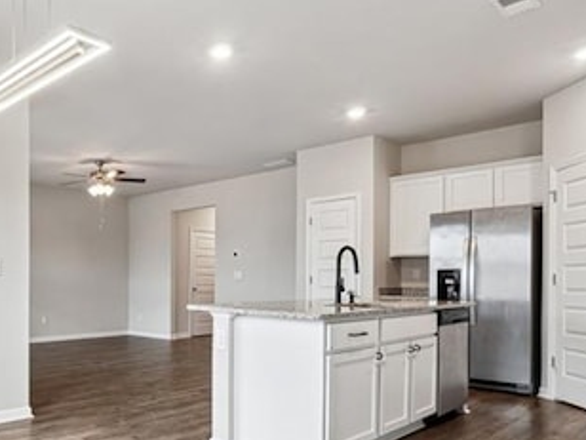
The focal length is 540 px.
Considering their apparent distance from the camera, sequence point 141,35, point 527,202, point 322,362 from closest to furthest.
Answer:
point 322,362
point 141,35
point 527,202

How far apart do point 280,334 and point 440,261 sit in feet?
11.0

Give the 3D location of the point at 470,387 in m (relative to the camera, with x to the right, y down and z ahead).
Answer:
(1.74, 1.72, 5.83)

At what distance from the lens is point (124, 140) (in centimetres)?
637

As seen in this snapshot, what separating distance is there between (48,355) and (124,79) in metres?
4.40

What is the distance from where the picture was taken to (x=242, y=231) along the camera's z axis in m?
8.89

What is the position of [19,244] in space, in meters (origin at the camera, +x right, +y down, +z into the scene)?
(-2.11, 0.18, 3.83)

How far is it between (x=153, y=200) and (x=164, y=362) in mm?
4031

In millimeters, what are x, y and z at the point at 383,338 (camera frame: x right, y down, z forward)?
(537, 753, 3523)

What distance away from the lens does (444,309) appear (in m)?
4.32

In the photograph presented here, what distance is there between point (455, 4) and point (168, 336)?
23.4ft

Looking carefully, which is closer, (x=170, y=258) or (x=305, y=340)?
(x=305, y=340)

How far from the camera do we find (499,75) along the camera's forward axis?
509 cm

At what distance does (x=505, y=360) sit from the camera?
5632 millimetres

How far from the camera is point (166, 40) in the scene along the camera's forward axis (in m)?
3.90

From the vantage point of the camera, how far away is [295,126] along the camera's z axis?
20.7 feet

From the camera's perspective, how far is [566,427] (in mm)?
4358

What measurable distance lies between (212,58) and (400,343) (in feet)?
8.27

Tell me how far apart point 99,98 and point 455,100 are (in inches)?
132

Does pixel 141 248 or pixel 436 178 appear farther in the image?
pixel 141 248

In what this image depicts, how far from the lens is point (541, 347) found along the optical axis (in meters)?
5.60

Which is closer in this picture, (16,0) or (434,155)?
(16,0)

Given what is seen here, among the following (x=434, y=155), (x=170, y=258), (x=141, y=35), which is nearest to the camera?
(x=141, y=35)
